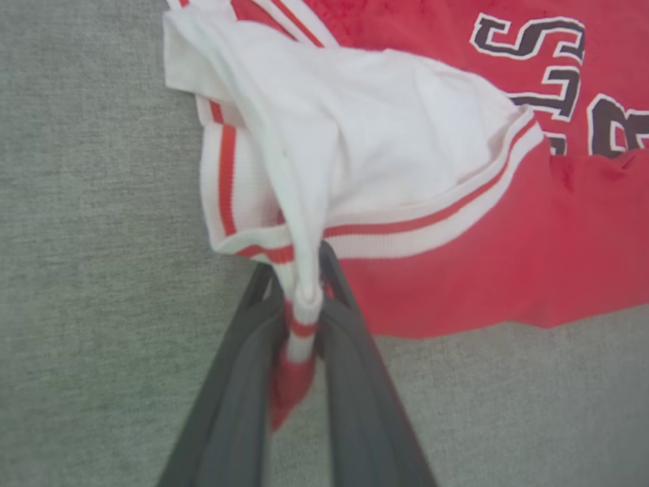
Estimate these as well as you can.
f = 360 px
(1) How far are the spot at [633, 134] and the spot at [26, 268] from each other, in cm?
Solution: 29.2 cm
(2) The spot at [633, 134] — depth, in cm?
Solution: 19.8 cm
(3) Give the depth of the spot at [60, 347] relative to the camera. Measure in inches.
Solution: 4.4 in
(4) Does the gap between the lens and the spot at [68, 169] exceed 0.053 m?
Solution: yes
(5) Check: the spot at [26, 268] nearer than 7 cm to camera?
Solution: no
